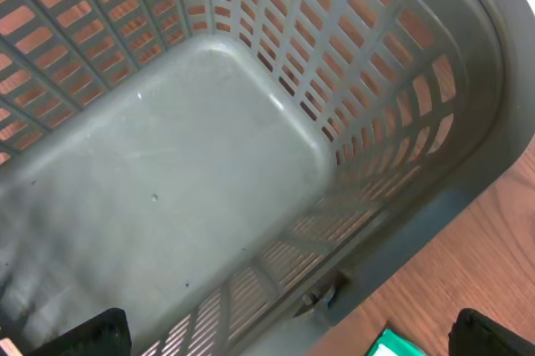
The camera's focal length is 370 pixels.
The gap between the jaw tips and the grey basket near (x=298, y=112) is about 357 mm.
